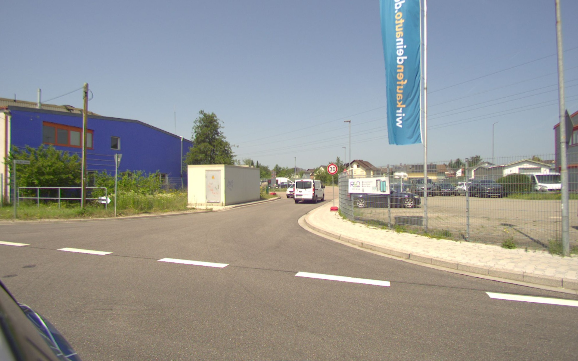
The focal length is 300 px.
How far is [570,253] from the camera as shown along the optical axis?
5.96m

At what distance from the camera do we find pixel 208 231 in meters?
10.8

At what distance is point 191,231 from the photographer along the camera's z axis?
10882 mm

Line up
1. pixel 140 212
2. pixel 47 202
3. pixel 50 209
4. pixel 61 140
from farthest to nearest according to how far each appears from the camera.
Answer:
pixel 61 140
pixel 47 202
pixel 50 209
pixel 140 212

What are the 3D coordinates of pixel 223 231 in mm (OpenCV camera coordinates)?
(-2246, 1842, 11036)

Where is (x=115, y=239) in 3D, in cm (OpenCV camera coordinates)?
(-510, 175, 905)

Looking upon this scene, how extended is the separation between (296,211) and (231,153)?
1819cm

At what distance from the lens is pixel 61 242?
28.2 ft

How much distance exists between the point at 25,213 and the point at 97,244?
1076 centimetres

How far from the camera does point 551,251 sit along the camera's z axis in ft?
20.9

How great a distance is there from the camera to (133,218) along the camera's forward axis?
1568 cm

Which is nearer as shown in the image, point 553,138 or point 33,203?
point 33,203

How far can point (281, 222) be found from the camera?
1400 cm

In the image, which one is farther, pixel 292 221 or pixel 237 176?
pixel 237 176

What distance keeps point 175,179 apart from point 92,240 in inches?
1110

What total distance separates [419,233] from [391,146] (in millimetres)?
2627

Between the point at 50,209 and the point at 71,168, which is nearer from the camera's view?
the point at 50,209

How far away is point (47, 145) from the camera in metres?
22.3

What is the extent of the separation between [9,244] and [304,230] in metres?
8.74

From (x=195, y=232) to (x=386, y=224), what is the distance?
273 inches

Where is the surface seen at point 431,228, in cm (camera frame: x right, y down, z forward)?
(505, 163, 1033)

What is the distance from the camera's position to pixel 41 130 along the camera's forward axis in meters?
21.7

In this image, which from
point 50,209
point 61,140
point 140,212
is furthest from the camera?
point 61,140
